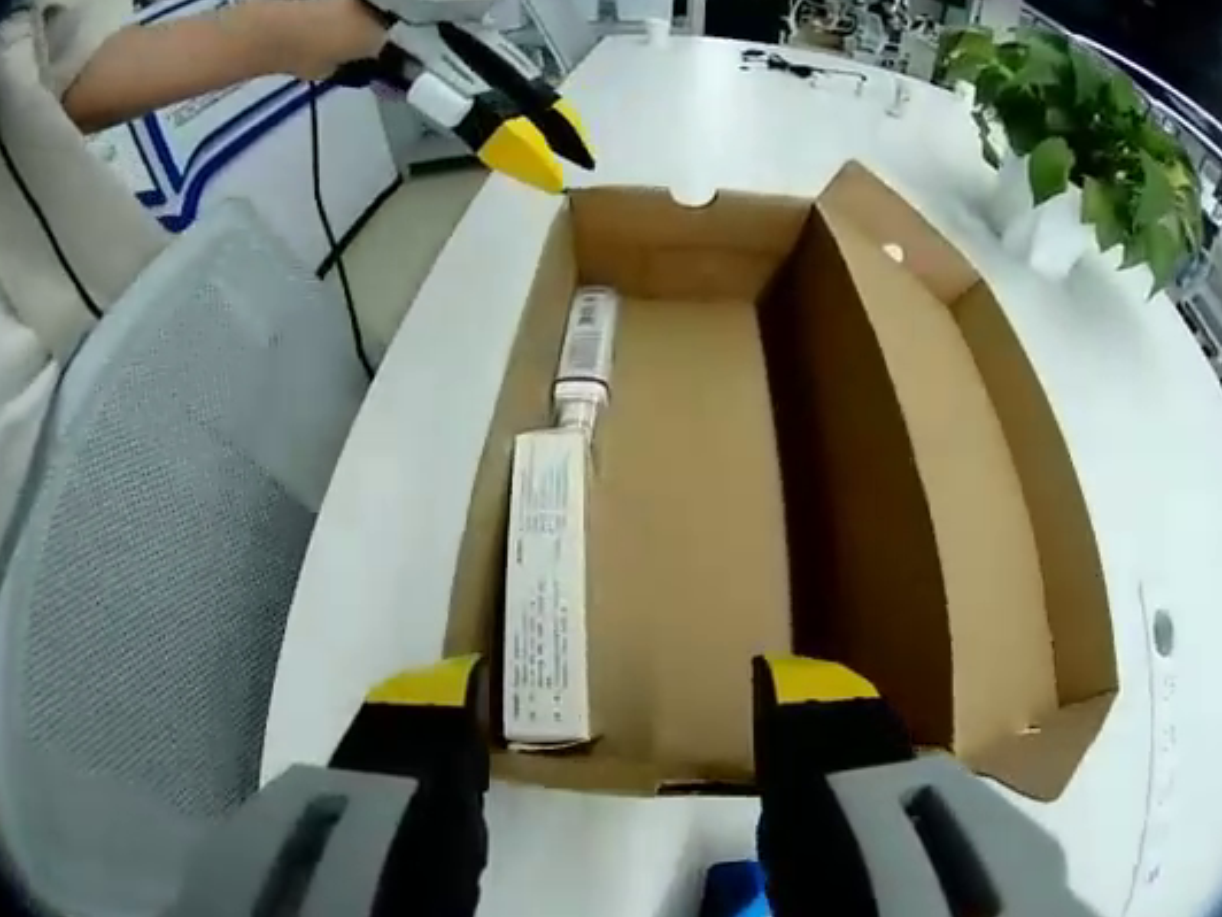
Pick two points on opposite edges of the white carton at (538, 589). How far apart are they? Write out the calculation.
Real span: about 2.7 cm
Edges: (506, 589), (584, 589)
Apparent span = 584 - 506 = 78 px
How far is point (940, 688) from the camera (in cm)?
11.3
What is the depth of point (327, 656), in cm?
20.0
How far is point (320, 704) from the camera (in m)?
0.185
